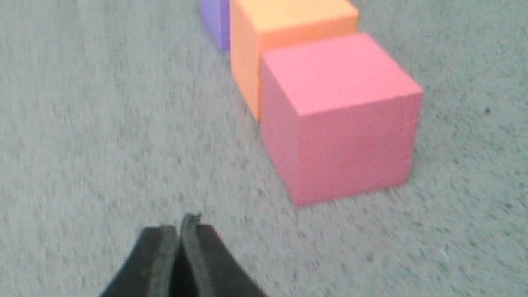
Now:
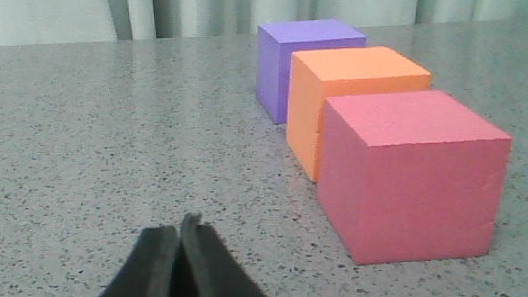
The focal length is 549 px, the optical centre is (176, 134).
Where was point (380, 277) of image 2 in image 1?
[316, 218]
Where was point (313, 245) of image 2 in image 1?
[260, 191]
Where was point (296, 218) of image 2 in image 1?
[243, 164]
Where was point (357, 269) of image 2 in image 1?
[297, 212]
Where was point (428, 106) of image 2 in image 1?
[355, 56]
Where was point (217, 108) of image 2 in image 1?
[164, 38]
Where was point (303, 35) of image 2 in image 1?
out of view
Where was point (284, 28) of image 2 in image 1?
out of view
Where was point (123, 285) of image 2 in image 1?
on the gripper
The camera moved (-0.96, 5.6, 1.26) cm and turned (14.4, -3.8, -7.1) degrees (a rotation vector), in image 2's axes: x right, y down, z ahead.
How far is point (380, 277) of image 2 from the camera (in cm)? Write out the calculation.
Match in image 1: (316, 218)
Lens distortion: small
With the camera's turn undone = (316, 218) rotated by (-14.4, 3.8, 7.1) degrees = (347, 393)
Parallax in y = 393 - 277 = 116 px
Pixels from centre = 393 - 134 = 259 px
Depth = (focal length × move down - pixels from centre × move ahead) / parallax = (549 × 5.6 - 259 × 1.26) / 116 = (3074.4 - 326.34) / 116 = 2748.06 / 116 = 23.7 cm
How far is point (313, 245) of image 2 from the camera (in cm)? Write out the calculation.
Match in image 1: (260, 191)
Lens distortion: small
With the camera's turn undone = (260, 191) rotated by (-14.4, 3.8, 7.1) degrees = (287, 352)
Parallax in y = 352 - 245 = 107 px
Pixels from centre = 352 - 134 = 218 px
Depth = (focal length × move down - pixels from centre × move ahead) / parallax = (549 × 5.6 - 218 × 1.26) / 107 = (3074.4 - 274.68) / 107 = 2799.72 / 107 = 26.2 cm
